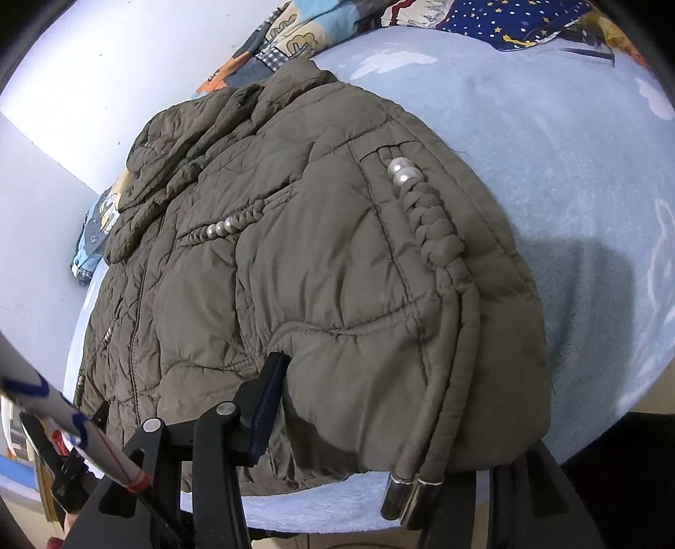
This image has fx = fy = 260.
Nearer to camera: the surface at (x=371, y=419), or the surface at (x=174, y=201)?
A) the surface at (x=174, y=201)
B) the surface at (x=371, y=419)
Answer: B) the surface at (x=371, y=419)
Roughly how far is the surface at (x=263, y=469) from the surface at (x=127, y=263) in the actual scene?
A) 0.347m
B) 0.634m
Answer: A) 0.347m
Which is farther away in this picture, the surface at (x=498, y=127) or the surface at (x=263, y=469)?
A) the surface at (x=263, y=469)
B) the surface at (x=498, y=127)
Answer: B) the surface at (x=498, y=127)
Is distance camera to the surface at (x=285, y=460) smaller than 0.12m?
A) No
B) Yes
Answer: B) Yes
